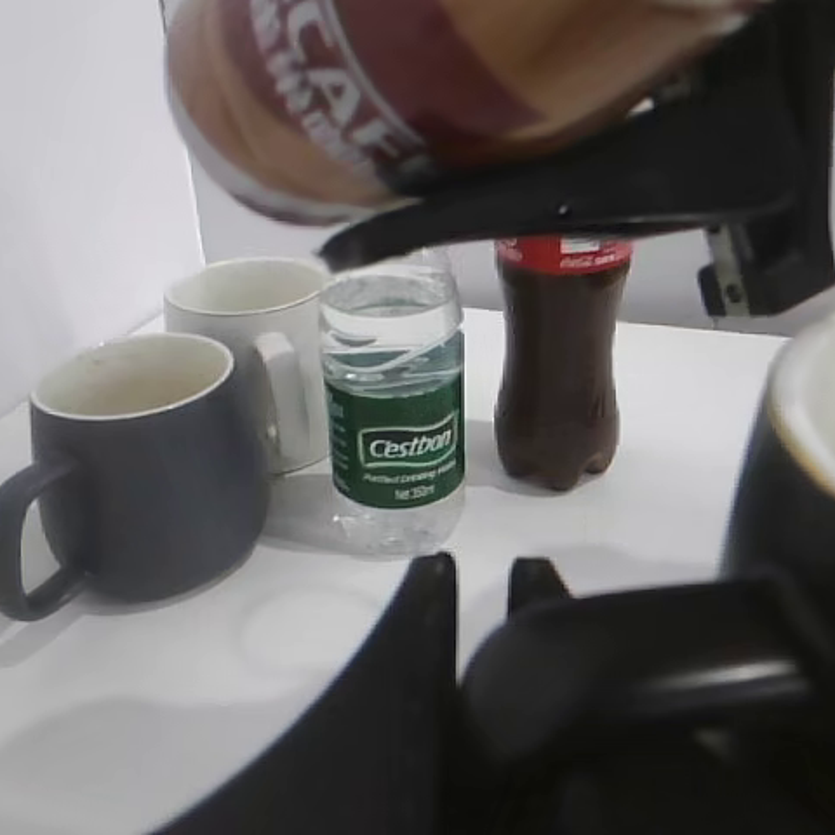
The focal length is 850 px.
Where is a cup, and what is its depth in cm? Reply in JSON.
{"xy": [145, 477], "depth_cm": 32.2}
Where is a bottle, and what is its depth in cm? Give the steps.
Pixel: (562, 282)
Opposite edges: (505, 363), (612, 364)
Apparent span = √((612 - 505)² + (364 - 363)²) = 107 px
Actual span ≈ 5.0 cm
Distance from the camera = focal length · actual span / apparent span = 850 · 5.0 / 107 = 39.7 cm
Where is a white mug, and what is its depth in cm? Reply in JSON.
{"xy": [239, 296], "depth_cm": 44.6}
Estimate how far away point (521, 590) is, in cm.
10.7
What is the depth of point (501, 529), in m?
0.390
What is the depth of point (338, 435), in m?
0.357
